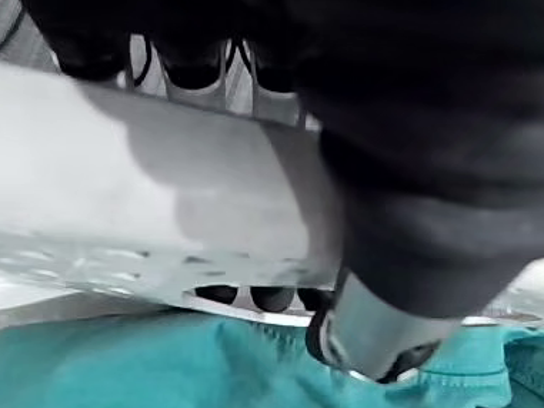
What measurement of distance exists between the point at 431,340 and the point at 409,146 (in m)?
0.045

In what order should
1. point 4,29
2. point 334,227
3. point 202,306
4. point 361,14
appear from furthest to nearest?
point 4,29
point 202,306
point 334,227
point 361,14

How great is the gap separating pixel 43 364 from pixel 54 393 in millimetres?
12

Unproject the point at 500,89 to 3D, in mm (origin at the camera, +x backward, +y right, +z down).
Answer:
(-47, 24, -12)

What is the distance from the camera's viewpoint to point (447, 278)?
0.211 ft

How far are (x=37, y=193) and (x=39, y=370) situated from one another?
123 mm

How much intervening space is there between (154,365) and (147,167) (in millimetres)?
120

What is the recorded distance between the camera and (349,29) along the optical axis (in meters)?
0.050

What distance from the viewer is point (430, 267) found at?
0.063 meters

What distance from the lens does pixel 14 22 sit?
643mm

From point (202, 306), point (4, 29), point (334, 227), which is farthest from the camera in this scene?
point (4, 29)

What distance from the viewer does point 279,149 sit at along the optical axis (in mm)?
72

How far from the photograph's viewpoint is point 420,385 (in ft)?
0.549

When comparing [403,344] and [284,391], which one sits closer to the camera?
[403,344]

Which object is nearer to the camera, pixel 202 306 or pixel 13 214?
pixel 13 214

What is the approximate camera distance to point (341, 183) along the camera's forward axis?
0.063 metres

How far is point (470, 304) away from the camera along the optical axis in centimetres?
7.1

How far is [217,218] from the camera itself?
7.0cm

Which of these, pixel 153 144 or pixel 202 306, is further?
pixel 202 306

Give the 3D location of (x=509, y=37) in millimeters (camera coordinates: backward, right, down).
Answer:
(-43, 22, -15)

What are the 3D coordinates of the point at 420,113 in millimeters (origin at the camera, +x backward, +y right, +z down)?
(-51, 17, -10)

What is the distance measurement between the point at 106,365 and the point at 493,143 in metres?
0.155
